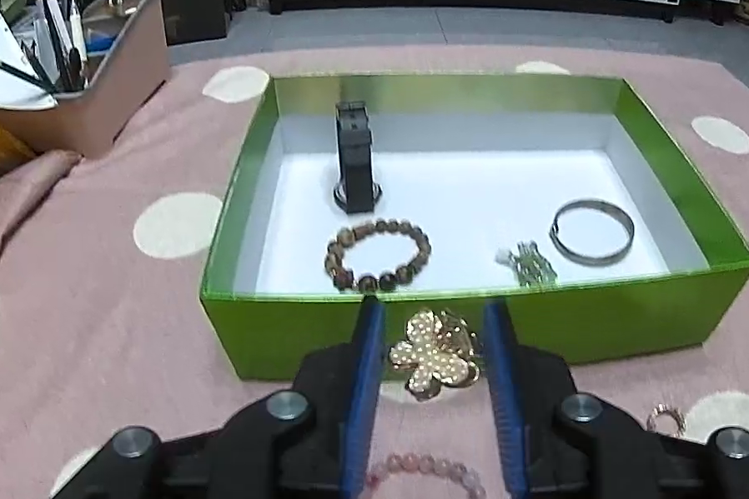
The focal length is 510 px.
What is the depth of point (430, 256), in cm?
32.7
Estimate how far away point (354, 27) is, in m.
1.722
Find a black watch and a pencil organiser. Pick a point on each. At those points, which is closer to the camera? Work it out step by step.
Black watch: at (354, 160), depth ≈ 32.9 cm
Pencil organiser: at (98, 85), depth ≈ 37.5 cm
Comparison: 32.9 < 37.5
Closer to the camera: black watch
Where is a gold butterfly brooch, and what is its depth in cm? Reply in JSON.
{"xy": [434, 349], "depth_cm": 11.5}
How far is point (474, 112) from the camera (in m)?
0.393
